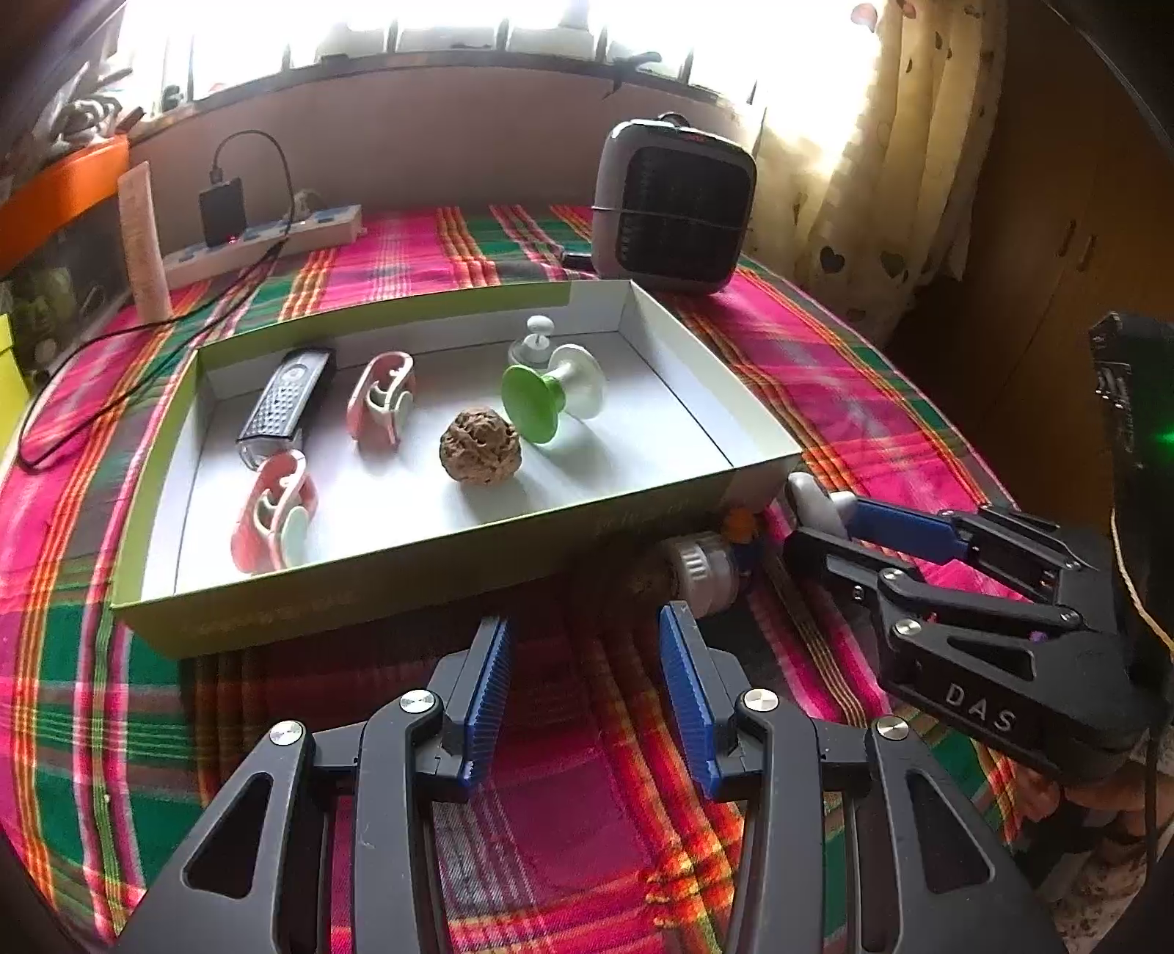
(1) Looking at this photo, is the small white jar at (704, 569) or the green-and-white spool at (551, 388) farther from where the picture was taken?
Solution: the green-and-white spool
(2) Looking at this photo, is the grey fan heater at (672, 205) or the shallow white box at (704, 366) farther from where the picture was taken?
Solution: the grey fan heater
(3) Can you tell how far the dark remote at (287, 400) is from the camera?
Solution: around 14.9 cm
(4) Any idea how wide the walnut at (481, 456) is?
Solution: around 2.9 cm
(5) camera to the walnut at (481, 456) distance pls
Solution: around 14.7 cm
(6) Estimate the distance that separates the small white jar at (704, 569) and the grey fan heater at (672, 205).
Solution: around 26.3 cm
